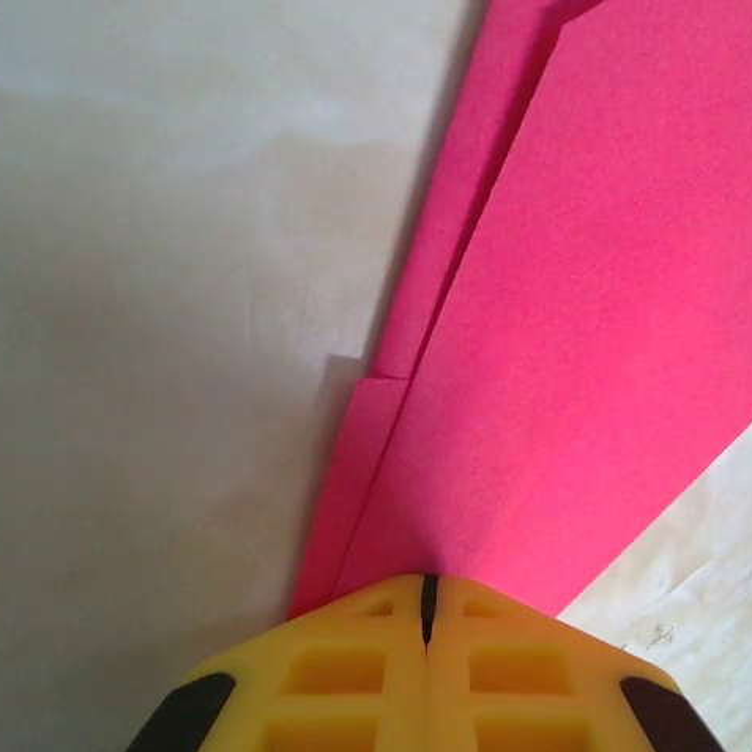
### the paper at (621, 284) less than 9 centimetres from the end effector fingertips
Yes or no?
Yes.

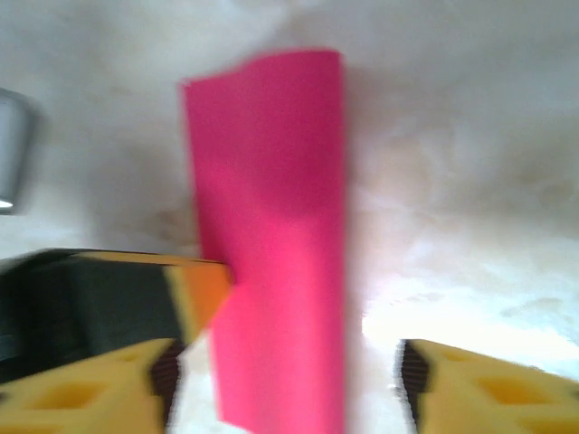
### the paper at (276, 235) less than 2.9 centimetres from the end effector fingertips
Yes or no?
No.

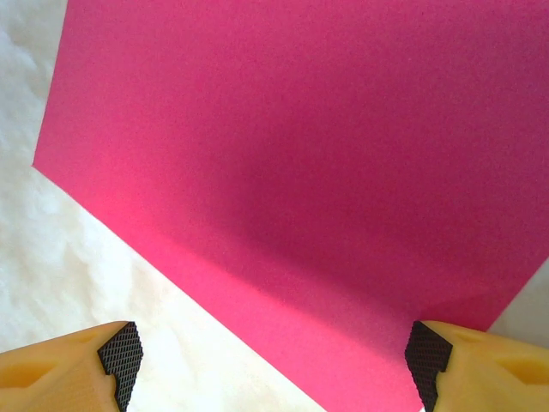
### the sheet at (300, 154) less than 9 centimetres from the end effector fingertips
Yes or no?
Yes.

